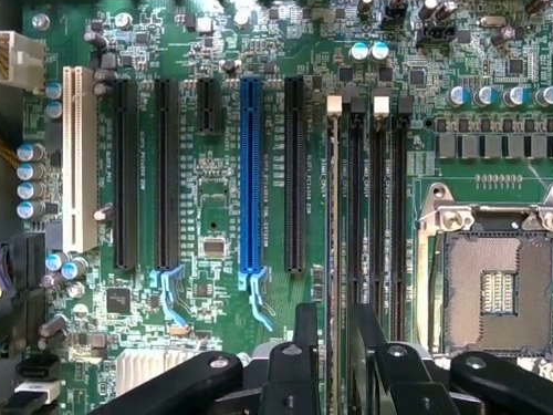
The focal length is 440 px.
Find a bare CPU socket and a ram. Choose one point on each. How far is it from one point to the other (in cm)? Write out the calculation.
Bare CPU socket: pixel (498, 288), depth ≈ 20.2 cm
Ram: pixel (334, 217), depth ≈ 20.5 cm
Offset across the image ≈ 8.3 cm
Depth offset = 20.5 - 20.2 = 0.3 cm
Distance = √(offset across the image² + depth offset²) = √(8.3² + 0.3²) = 8.3 cm
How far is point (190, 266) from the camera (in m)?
0.211
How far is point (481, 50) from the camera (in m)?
0.204
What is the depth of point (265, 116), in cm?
20.9
